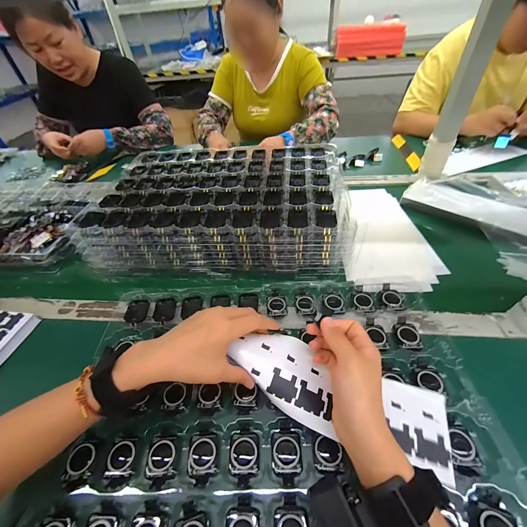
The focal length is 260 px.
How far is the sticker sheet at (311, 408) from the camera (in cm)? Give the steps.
Opposite edges: (227, 353), (451, 446)
Physical size ~ 27.4 cm
Apparent size = sqrt((451 - 227)**2 + (446 - 353)**2) = 243 px
Distance = focal length * physical size / apparent size = 260 * 27.4 / 243 = 29.3 cm
